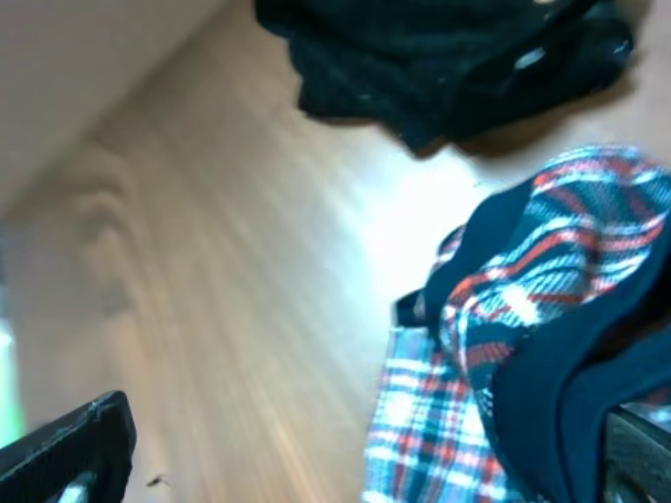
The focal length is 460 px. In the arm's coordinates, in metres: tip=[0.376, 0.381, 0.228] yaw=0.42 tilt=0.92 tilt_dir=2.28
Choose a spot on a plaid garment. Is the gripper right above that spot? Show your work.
Plaid garment: at (420, 465)
Spot straight below the gripper: (480, 446)
Error right in the image: about -0.040 m
Error up in the image: about -0.011 m
Image right, in the arm's axes = (cos(yaw), sin(yaw)) = (cos(0.42), sin(0.42)) = (0.913, 0.408)
Image up, in the arm's axes = (-sin(yaw), cos(yaw)) = (-0.408, 0.913)
Move = error right * image right + error up * image up = -0.040 * (0.913, 0.408) + (-0.011) * (-0.408, 0.913) = (-0.032, -0.026) m
Goal = tip + move = (0.376, 0.381) + (-0.032, -0.026) = (0.344, 0.355) m
Distance to move = sqrt((-0.032)^2 + (-0.026)^2) = 0.041 m
Lined up (within 0.02 m)? 0.041 >= 0.02, so no
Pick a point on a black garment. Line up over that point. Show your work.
Black garment: at (448, 67)
Spot straight below the gripper: (480, 446)
Error right in the image: about 0.007 m (measured in the arm's xy plane; from this camera angle, the point appears left of the landing spot)
Error up in the image: about 0.261 m
Image right, in the arm's axes = (cos(yaw), sin(yaw)) = (cos(0.42), sin(0.42)) = (0.913, 0.408)
Image up, in the arm's axes = (-sin(yaw), cos(yaw)) = (-0.408, 0.913)
Move = error right * image right + error up * image up = 0.007 * (0.913, 0.408) + 0.261 * (-0.408, 0.913) = (-0.100, 0.241) m
Goal = tip + move = (0.376, 0.381) + (-0.100, 0.241) = (0.276, 0.622) m
Distance to move = sqrt((-0.100)^2 + 0.241^2) = 0.261 m
Lined up before moving (within 0.02 m)? 0.261 >= 0.02, so no
